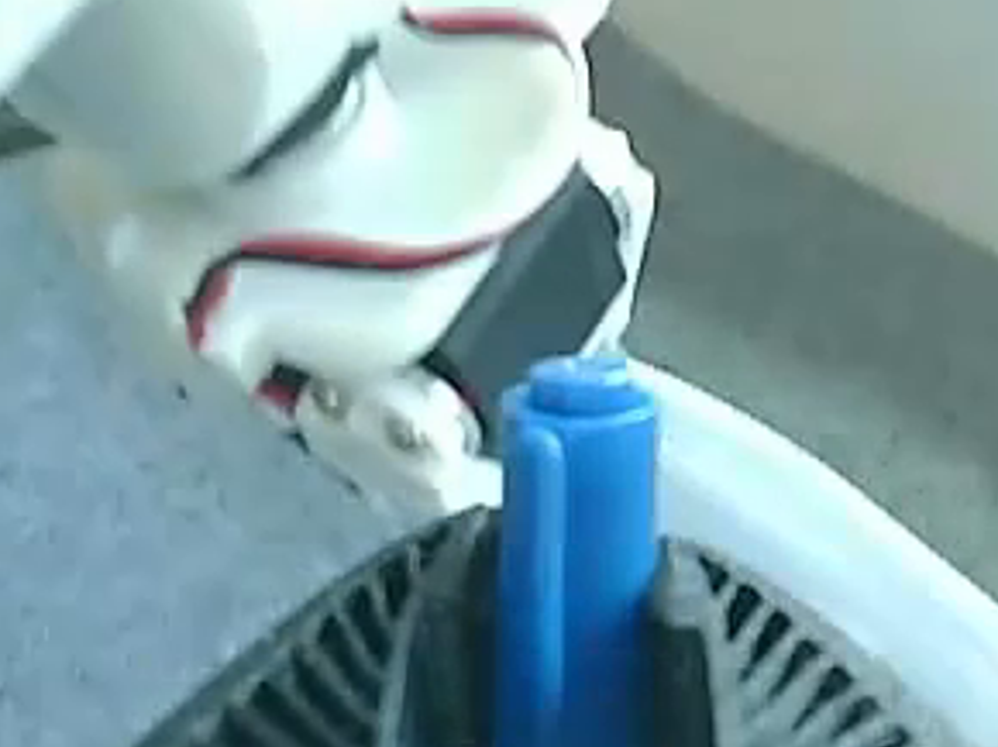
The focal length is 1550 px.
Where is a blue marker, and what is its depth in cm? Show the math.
Position in the image: (576, 562)
Edge pixels: (497, 724), (645, 728)
Span in the image = √((645 − 497)² + (728 − 724)²) = 148 px
Real span ≈ 1.2 cm
Depth = focal length × real span / span in the image = 1550 × 1.2 / 148 = 12.6 cm
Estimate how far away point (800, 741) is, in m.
0.10
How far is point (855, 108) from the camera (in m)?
0.65
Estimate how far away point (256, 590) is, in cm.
45.1
